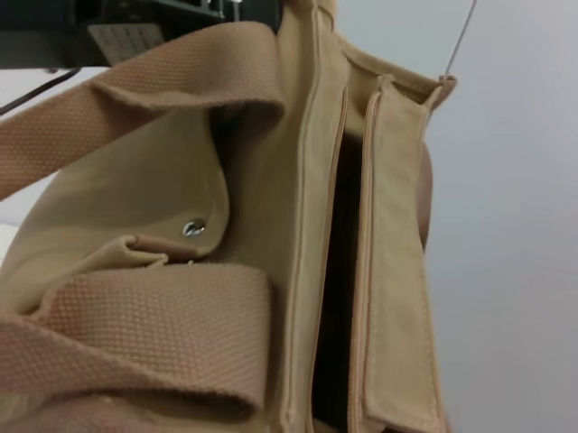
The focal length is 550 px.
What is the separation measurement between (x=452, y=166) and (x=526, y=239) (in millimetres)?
107

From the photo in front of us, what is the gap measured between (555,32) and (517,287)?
248 mm

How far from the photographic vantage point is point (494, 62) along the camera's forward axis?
55.9 centimetres

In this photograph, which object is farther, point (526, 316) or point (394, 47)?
point (394, 47)

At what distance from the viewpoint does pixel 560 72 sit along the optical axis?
1.693ft

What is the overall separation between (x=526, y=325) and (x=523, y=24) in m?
0.29

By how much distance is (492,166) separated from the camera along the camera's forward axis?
1.754ft

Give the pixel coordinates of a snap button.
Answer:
(191,228)

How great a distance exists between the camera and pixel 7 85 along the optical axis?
67.7 centimetres

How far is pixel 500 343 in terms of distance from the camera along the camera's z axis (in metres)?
0.49

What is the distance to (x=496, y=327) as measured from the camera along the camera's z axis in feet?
1.64

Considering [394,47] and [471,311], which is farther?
[394,47]

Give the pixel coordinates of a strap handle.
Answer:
[144,333]

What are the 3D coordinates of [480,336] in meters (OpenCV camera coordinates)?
(0.170, 0.109, 0.505)

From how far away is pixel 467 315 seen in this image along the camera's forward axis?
1.695 feet

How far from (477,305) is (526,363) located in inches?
2.55

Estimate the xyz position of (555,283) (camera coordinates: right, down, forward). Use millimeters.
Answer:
(225, 57, 476)

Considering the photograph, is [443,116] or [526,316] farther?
[443,116]

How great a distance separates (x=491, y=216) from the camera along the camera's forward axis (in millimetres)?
523
